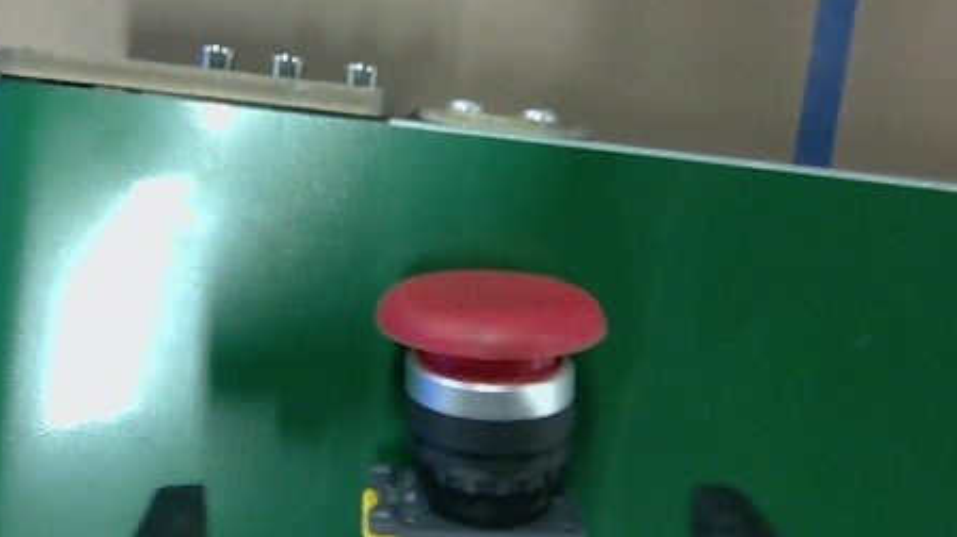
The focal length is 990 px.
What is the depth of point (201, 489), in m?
0.150
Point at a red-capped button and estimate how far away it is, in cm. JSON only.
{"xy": [465, 314], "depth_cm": 18.1}
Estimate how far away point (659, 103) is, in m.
0.258
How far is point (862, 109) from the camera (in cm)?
25.9
